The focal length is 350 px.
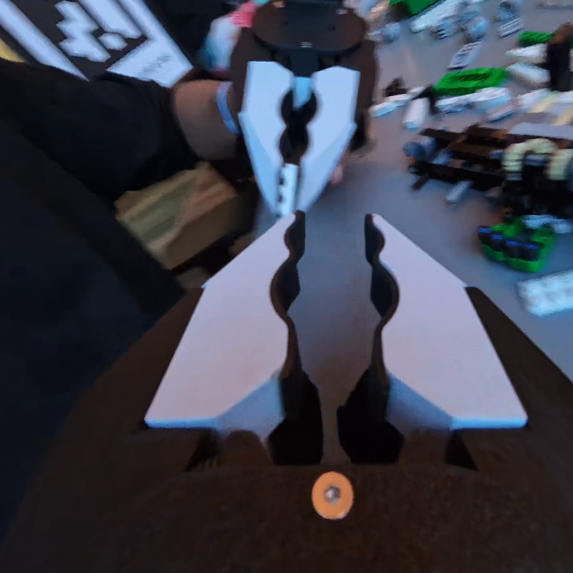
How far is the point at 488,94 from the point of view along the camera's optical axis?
0.768ft

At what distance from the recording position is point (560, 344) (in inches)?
5.37

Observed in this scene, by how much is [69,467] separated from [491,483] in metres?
0.07

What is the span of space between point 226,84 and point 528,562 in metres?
0.43

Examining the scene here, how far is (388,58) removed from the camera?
39.0 cm

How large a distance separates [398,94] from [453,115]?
80 mm

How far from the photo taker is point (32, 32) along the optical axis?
0.52 metres

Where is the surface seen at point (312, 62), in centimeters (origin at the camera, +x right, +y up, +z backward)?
(1.7, 14.1, -20.7)

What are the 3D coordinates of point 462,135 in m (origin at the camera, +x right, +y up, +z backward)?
(0.116, 0.100, -0.208)

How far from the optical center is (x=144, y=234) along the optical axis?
8.344 ft

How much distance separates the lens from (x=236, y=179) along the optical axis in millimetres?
596

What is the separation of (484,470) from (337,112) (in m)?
0.18

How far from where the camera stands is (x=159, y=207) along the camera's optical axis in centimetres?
271.6

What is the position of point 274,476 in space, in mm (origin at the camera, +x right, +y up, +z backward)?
(-1, -27, -55)

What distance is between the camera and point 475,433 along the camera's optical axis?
0.06 metres

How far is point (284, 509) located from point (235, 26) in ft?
3.43

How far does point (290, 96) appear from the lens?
198mm
